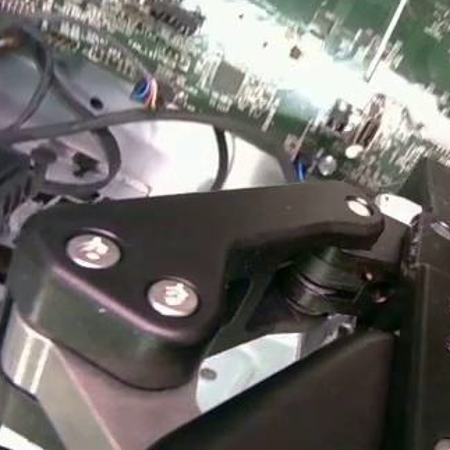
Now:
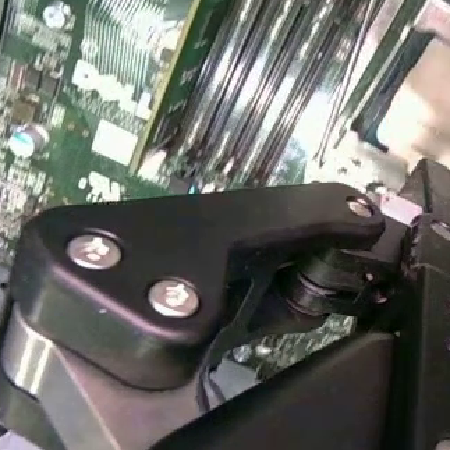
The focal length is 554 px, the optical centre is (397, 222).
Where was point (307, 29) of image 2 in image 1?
out of view
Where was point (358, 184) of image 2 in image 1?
out of view
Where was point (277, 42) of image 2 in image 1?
out of view
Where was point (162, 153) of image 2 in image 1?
out of view
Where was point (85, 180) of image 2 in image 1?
out of view
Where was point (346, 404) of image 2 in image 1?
on the gripper
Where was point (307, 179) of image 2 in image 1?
out of view
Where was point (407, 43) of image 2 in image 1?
out of view
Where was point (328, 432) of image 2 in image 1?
on the gripper
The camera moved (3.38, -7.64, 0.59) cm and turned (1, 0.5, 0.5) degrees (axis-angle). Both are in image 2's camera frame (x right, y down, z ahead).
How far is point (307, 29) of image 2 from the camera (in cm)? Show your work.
Match in image 1: out of view, so can't triangulate
Estimated depth ≈ 16.7 cm
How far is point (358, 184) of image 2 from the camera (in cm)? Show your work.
Match in image 1: out of view, so can't triangulate
Estimated depth ≈ 19.0 cm
